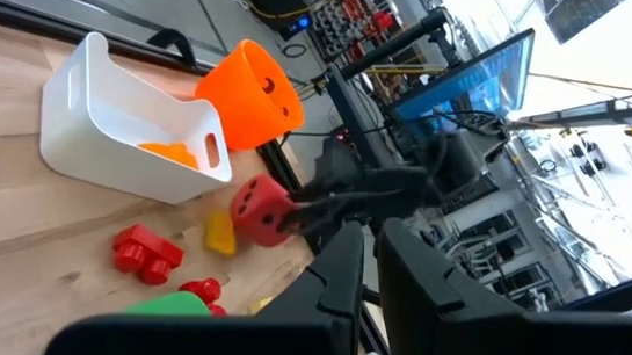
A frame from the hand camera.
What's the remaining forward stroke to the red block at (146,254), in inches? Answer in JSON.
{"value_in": 9.1}
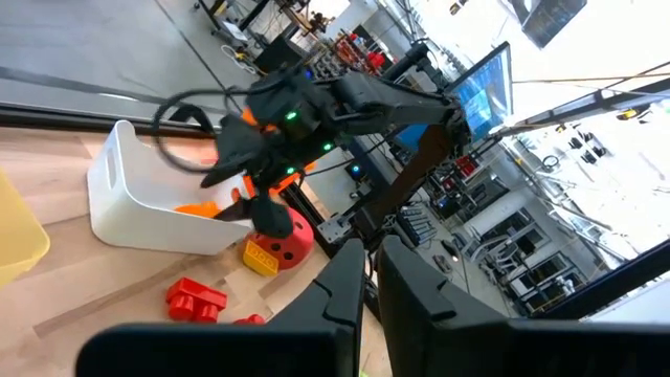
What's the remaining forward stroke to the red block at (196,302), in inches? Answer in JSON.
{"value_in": 9.0}
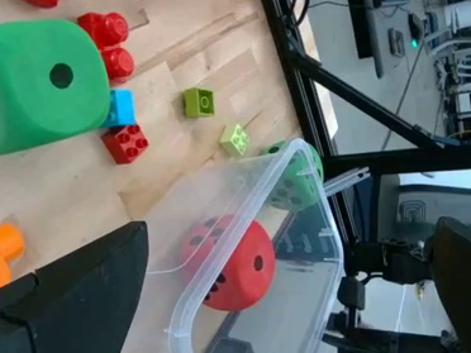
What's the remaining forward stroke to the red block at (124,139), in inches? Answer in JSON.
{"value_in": 10.7}
